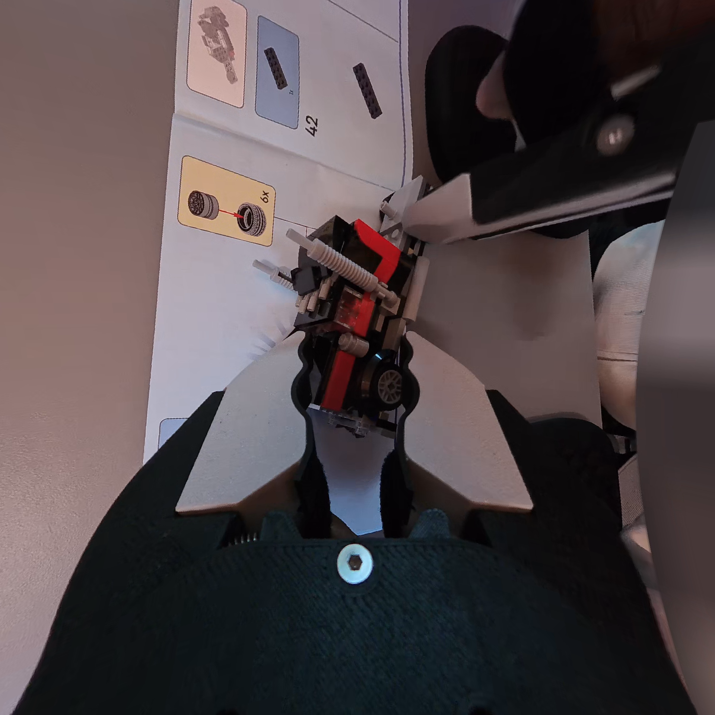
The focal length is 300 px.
Checking: how far is the mostly built car at (359,309) from my camera right now? 12.5 centimeters from the camera.
Can you tell how far pixel (260,112) is from the camera? It's roughly 15.1 centimeters from the lens.
Which is the more faraway one, pixel (482,320) or pixel (392,521)? Looks like pixel (482,320).
Checking: how far is pixel (250,332) from my camera right now? That's 14.2 centimeters.
